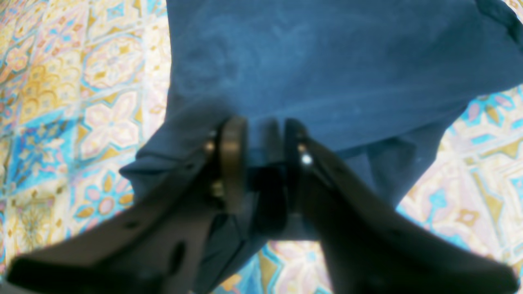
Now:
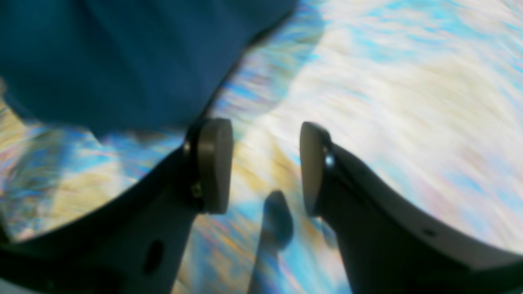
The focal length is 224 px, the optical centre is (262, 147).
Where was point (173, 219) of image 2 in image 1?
on the gripper
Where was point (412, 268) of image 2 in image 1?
on the gripper
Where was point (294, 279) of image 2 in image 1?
out of view
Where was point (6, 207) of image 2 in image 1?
out of view
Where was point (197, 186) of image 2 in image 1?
on the gripper
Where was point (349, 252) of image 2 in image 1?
on the gripper
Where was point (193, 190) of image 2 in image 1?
on the gripper
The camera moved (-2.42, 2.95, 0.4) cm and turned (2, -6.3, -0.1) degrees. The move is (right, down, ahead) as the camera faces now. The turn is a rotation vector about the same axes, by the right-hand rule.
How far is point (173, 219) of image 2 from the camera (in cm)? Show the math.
Match in image 1: it moves with the camera, so can't triangulate
Depth ≈ 7.8 cm
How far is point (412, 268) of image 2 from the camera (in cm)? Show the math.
Match in image 1: it moves with the camera, so can't triangulate
Depth ≈ 5.1 cm
